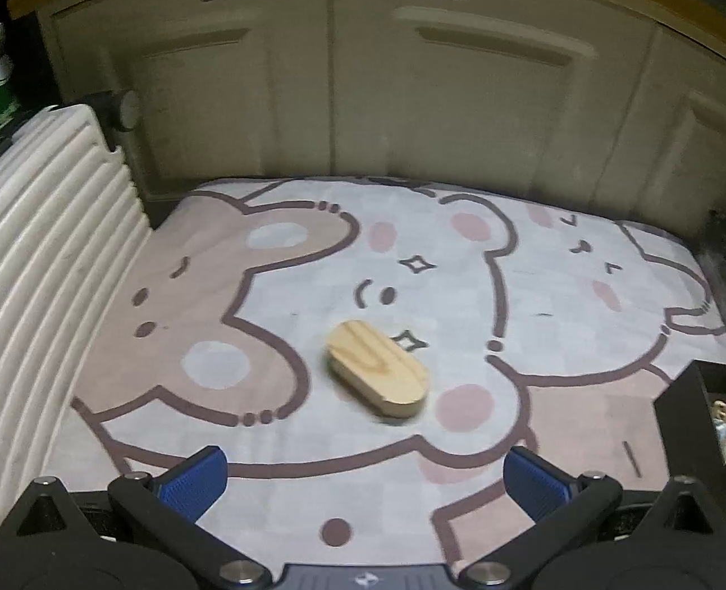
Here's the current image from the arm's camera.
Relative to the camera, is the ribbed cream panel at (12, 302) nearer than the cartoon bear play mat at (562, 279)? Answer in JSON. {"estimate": true}
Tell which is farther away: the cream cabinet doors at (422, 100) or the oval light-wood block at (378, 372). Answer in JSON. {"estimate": "cream cabinet doors"}
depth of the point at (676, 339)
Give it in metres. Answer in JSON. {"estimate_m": 0.378}
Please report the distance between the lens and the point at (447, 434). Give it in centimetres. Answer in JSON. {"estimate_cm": 29.9}
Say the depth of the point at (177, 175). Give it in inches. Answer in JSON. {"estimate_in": 21.0}
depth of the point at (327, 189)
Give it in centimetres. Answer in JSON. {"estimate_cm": 49.9}
